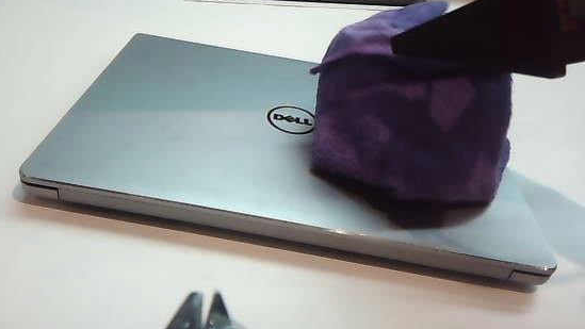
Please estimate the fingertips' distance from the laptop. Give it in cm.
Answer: roughly 25.3 cm
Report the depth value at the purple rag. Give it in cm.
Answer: Somewhere near 29.5 cm.
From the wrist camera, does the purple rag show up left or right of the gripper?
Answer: Right, judging by the image.
